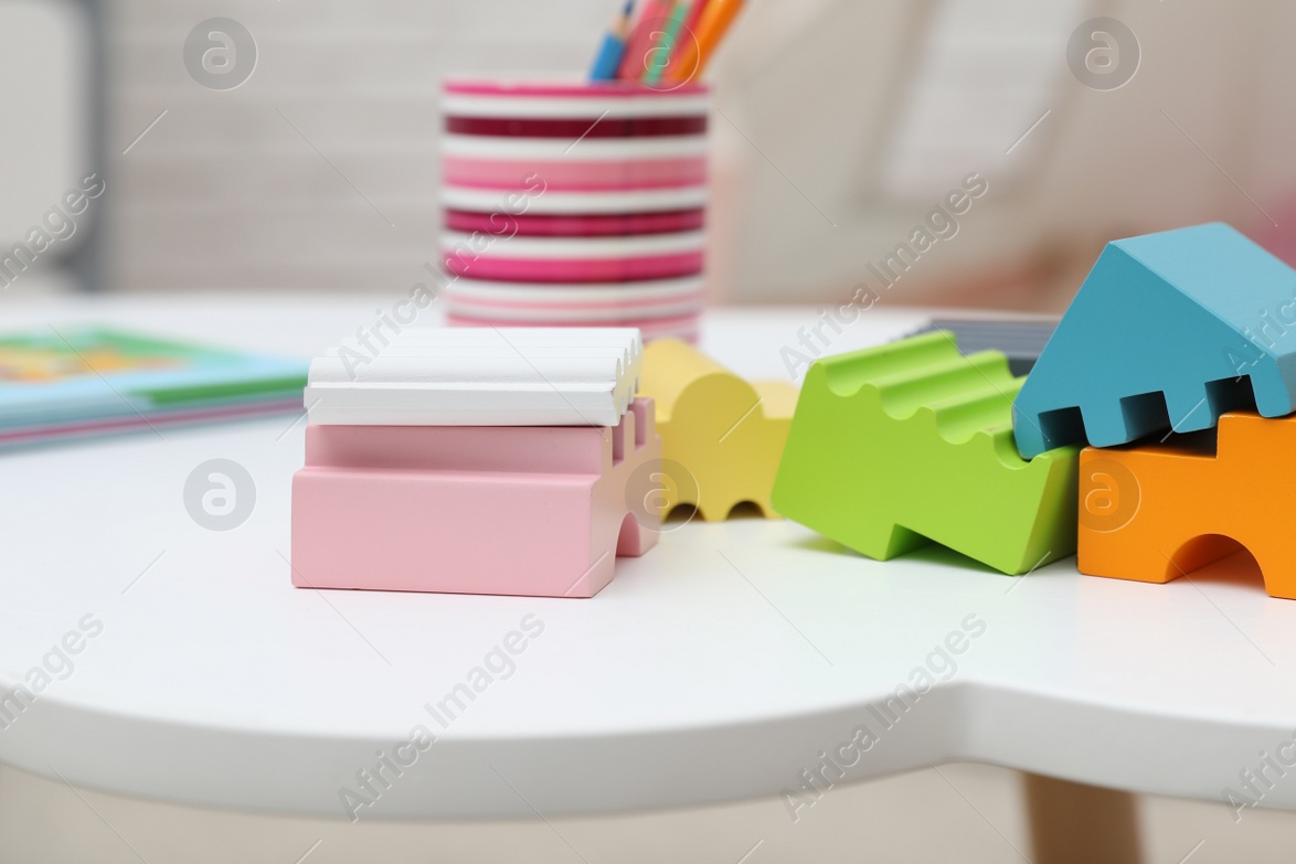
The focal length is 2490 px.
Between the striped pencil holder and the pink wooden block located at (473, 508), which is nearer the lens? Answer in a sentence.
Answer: Out of the pink wooden block located at (473, 508) and the striped pencil holder, closest to the camera is the pink wooden block.
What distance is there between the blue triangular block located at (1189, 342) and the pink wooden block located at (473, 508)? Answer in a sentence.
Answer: Measured point to point, the blue triangular block located at (1189, 342) and the pink wooden block located at (473, 508) are 0.165 m apart.
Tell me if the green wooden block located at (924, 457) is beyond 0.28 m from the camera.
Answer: yes
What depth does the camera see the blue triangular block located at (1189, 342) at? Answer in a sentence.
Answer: The camera sees the blue triangular block located at (1189, 342) at a depth of 0.558 m.
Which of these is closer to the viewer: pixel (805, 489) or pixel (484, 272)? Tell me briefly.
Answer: Depth-wise, of pixel (805, 489) and pixel (484, 272), the nearer is pixel (805, 489).
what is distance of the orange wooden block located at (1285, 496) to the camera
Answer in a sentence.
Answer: The z-distance from the camera to the orange wooden block located at (1285, 496) is 0.555 m.
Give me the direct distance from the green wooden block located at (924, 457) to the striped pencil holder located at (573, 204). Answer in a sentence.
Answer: distance from the green wooden block located at (924, 457) to the striped pencil holder located at (573, 204) is roughly 0.201 m
